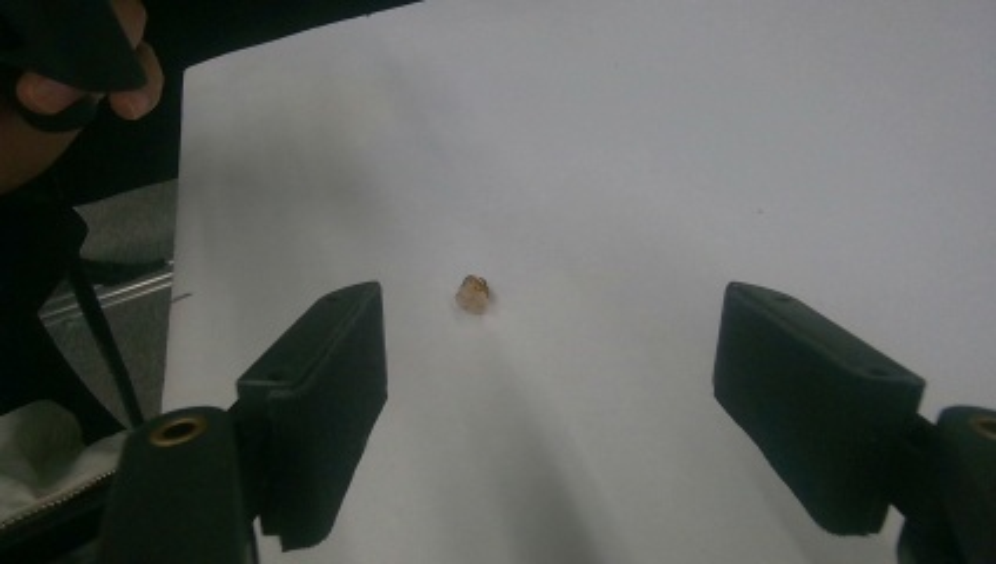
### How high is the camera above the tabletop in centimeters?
15.3 centimeters

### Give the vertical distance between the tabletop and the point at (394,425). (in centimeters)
0.0 centimeters

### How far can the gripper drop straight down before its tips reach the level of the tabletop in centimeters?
6.1 centimeters

